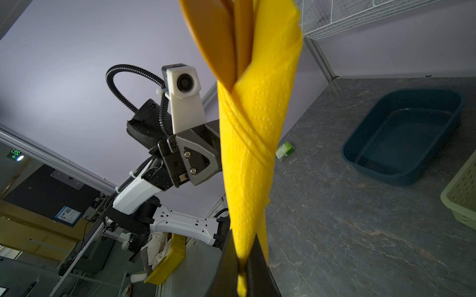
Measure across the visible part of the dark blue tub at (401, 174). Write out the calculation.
Real size ≈ 24.9 cm
Edge pixels: (370, 176), (436, 89)
Size in the image = √((436 - 370)² + (176 - 89)²) = 109 px
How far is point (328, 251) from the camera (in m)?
0.414
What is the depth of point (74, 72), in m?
0.575
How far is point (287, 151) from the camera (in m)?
0.706
